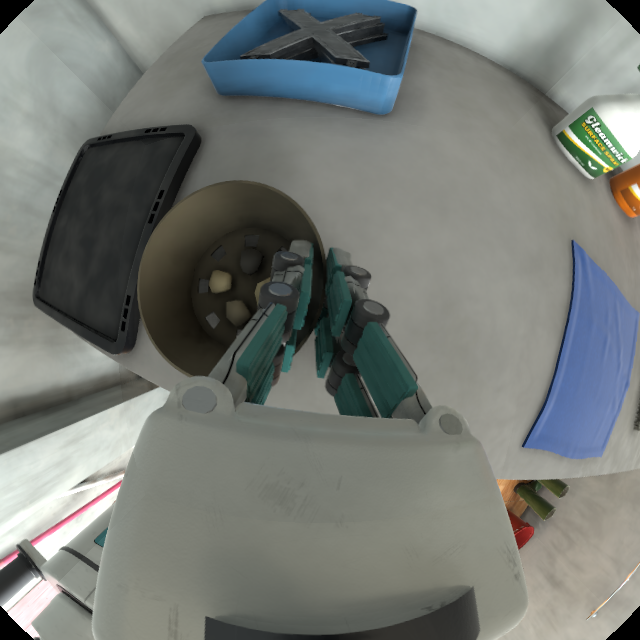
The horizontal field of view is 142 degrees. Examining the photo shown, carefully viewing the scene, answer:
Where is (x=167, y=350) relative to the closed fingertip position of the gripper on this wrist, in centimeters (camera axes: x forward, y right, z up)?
(0.1, -9.7, -3.5)

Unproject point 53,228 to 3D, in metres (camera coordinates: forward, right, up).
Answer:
(0.208, -0.378, 0.130)

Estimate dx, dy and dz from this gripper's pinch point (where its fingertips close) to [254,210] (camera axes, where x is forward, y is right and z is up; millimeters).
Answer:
(24, -44, 64)

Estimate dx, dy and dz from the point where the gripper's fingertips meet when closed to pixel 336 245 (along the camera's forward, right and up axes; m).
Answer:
(0.064, 0.018, 0.048)

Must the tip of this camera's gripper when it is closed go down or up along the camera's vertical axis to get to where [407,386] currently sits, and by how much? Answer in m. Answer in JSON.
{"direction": "down", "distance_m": 0.034}

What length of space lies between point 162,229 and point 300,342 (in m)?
0.12

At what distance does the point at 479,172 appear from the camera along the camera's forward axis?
8.18 inches

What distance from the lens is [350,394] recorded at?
0.10m

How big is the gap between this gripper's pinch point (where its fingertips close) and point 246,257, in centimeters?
7.2

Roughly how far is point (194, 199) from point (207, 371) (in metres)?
0.12

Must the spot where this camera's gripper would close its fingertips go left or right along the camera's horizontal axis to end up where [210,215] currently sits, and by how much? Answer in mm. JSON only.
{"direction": "left", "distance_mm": 77}

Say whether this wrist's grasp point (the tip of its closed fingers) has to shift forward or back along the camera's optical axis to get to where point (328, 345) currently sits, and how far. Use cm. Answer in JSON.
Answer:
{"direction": "back", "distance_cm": 2.7}

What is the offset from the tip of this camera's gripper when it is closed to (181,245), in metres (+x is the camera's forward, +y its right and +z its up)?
(0.024, -0.102, 0.041)

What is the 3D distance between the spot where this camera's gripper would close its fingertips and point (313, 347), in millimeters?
76

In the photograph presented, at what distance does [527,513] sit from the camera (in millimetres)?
1066

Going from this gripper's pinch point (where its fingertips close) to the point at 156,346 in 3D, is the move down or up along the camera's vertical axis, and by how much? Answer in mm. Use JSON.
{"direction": "down", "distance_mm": 32}

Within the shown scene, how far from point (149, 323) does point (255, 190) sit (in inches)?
4.43

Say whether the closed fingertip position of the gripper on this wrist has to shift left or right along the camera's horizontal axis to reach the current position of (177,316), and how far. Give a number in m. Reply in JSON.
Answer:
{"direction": "left", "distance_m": 0.105}

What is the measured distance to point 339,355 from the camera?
11.5cm

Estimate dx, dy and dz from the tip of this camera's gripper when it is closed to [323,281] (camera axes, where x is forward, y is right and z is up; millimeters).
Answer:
(-7, 6, 6)
